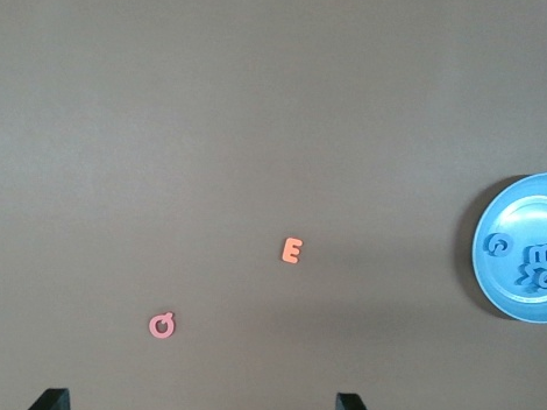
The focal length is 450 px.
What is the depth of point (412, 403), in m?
0.63
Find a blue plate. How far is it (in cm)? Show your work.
Pixel: (537, 238)
Edges: (536, 175), (536, 322)
Size in the image = 322 - 175 = 147 px
Real size ~ 19.5 cm
Depth = focal length * real size / size in the image = 450 * 19.5 / 147 = 59.7 cm
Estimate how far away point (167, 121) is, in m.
0.59
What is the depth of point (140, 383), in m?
0.63
